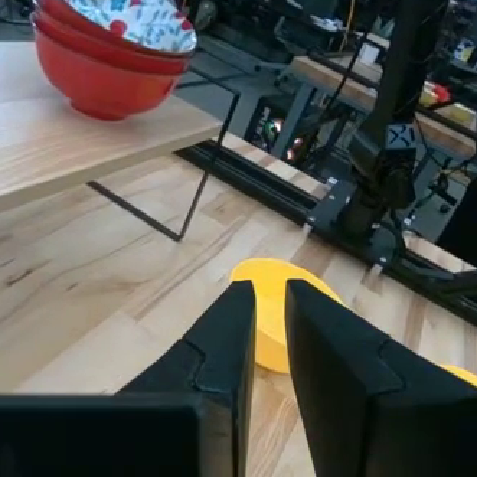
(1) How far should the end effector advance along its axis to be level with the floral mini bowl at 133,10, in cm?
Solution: Around 31.9 centimeters forward.
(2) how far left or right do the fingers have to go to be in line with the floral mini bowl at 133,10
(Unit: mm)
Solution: For the floral mini bowl at 133,10: 91 millimeters left.
